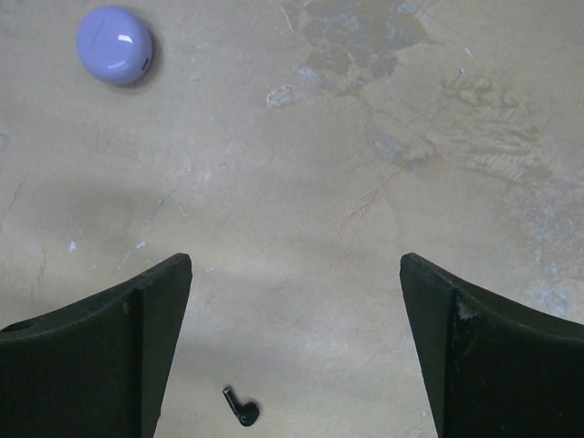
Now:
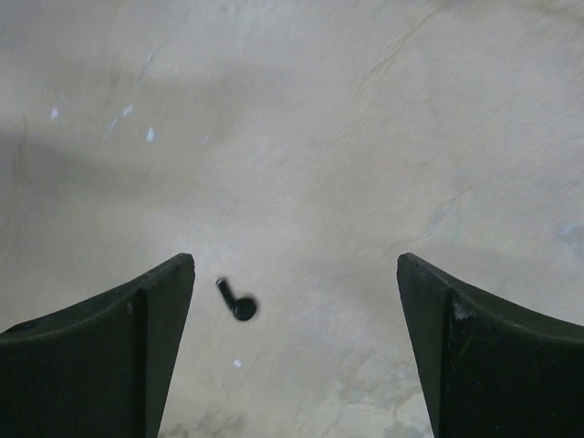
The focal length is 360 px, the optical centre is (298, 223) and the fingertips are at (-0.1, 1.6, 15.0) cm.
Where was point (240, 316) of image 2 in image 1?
[245, 422]
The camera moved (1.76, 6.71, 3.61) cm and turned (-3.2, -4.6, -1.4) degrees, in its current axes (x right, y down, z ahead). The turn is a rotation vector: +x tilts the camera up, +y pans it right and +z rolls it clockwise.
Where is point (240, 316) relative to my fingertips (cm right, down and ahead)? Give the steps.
In image 1: (245, 422)
Lens distortion: small
With the camera's turn undone = (245, 422) rotated by (3.2, 4.6, 1.4) degrees = (271, 394)
Shift in y = 394 − 316 = 78 px
Pixels from centre = 394 − 223 = 171 px
Depth = (focal length × move down − pixels from centre × move ahead) ÷ shift = (360 × 6.71 − 171 × 3.61) ÷ 78 = (2415.6 − 617.31) ÷ 78 = 1798.29 ÷ 78 = 23.1 cm
Right of the camera = (x − centre x) × depth ÷ focal length = (240 − 298) × 23.1 ÷ 360 = -3.7 cm
Down from the camera = (y − centre y) × depth ÷ focal length = (316 − 223) × 23.1 ÷ 360 = 6.0 cm
From the fingertips = (right, down, depth) − fingertips = (-3.7, 6.0, 23.1) − (-0.1, 1.6, 15.0) = (-3.6, 4.4, 8.1) cm
Between the fingers? no
